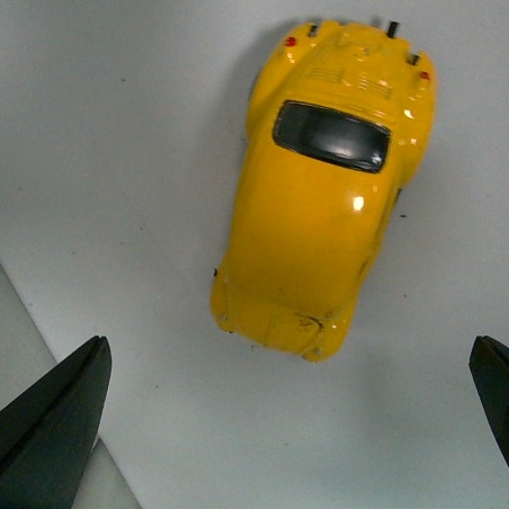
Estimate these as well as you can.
### Fingertips: closer than 20 mm to the yellow beetle toy?
no

